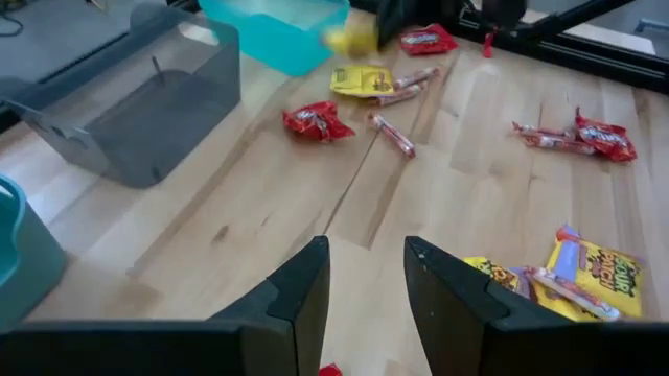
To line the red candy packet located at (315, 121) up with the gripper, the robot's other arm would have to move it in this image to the right.
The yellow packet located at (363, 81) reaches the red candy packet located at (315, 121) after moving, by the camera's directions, 5.8 cm left, 6.7 cm down and 7.2 cm back.
